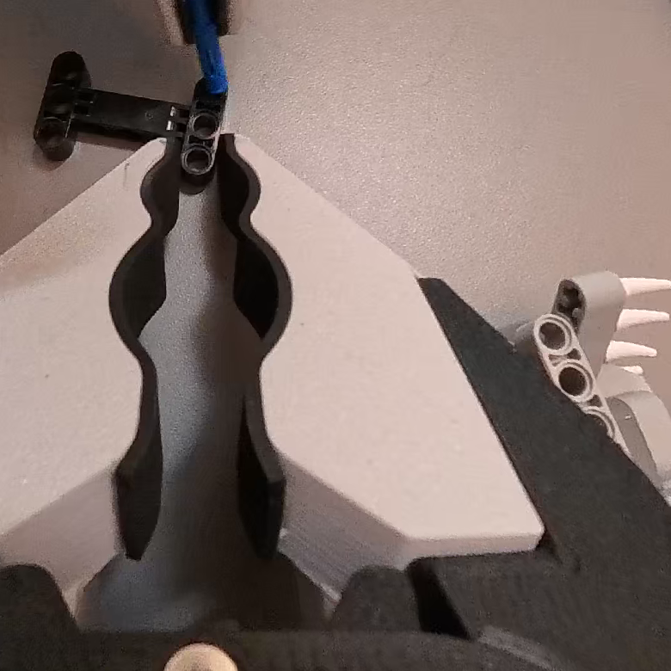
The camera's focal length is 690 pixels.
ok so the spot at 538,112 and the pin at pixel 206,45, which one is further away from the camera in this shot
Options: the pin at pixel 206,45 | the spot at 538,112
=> the spot at 538,112
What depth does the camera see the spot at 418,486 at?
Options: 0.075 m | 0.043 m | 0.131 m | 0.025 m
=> 0.075 m
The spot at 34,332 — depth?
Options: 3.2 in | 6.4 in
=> 3.2 in
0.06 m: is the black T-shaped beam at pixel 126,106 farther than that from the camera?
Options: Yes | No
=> Yes
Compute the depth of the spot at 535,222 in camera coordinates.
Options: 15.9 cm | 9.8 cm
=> 15.9 cm
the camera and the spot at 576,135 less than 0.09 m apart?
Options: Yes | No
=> No
